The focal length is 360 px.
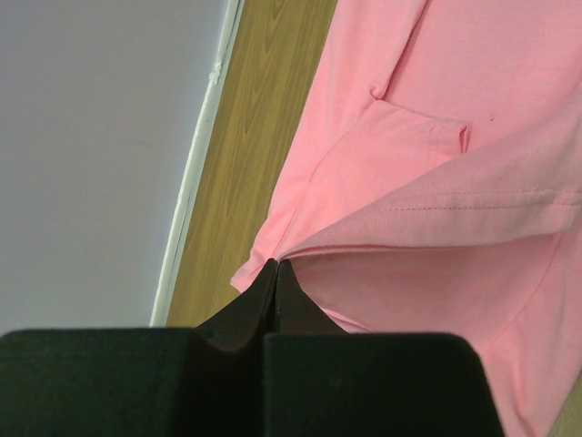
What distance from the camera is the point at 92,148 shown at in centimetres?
40.7

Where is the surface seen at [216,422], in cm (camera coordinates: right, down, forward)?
(-1.0, 2.6, 4.7)

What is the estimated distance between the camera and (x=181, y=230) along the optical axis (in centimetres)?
48.6

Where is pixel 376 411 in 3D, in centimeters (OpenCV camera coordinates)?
(0.7, 1.5, 2.9)

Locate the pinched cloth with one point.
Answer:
(427, 219)

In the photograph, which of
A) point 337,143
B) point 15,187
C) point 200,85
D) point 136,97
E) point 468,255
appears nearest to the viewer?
point 468,255

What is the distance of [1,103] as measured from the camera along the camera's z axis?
339 mm

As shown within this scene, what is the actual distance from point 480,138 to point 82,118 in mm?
396

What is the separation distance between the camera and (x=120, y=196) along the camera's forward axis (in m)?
0.446

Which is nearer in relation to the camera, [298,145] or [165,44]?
[298,145]

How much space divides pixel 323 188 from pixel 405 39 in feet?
0.444

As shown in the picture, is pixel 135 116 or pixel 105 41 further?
pixel 135 116

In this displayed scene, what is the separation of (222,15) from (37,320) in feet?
1.452

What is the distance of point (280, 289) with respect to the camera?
107 mm

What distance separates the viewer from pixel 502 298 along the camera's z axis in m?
0.219

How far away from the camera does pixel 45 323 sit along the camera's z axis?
1.418ft

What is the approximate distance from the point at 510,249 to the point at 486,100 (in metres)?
0.105

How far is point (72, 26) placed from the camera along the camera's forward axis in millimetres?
357
